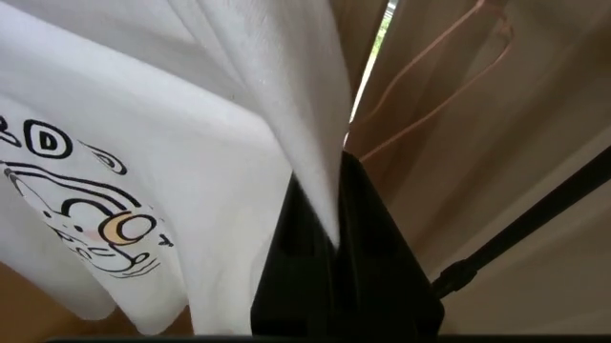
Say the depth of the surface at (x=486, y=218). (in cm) ~65.7 cm
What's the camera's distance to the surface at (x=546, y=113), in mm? ~501 mm
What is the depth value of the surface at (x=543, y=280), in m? ~0.664 m
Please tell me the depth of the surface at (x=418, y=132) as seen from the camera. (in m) ~0.702 m
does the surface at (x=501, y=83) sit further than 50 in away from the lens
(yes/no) no
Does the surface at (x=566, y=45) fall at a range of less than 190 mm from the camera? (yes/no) no
